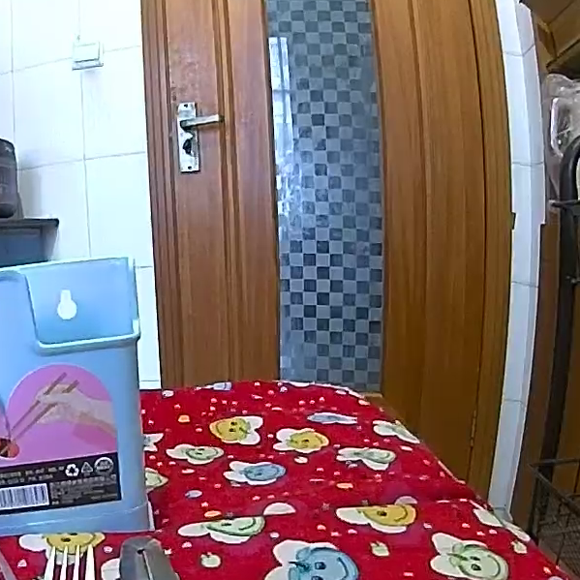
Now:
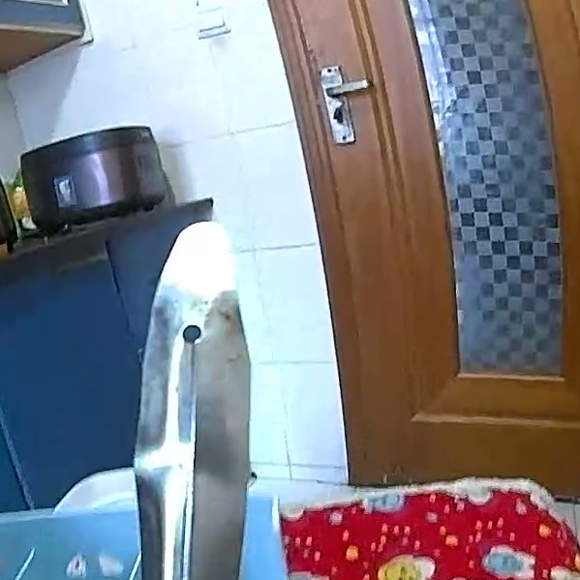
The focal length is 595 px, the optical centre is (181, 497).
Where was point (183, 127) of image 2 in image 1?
[41, 151]
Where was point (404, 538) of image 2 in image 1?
[232, 408]
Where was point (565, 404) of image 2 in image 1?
hidden
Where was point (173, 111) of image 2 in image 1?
[35, 136]
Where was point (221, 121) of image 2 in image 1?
[78, 147]
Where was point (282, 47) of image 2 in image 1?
[146, 81]
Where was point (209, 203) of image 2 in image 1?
[54, 223]
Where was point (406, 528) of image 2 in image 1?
[233, 402]
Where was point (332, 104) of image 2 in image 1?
[183, 136]
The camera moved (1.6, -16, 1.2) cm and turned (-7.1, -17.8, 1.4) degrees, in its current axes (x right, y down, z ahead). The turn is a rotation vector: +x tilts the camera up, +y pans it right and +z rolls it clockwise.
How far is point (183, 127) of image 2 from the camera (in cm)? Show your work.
Match in image 1: (41, 151)
Lens distortion: too large to triangulate
Depth ≈ 124.9 cm
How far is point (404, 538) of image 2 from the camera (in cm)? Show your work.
Match in image 1: (232, 408)
Lens distortion: too large to triangulate
Depth ≈ 41.1 cm
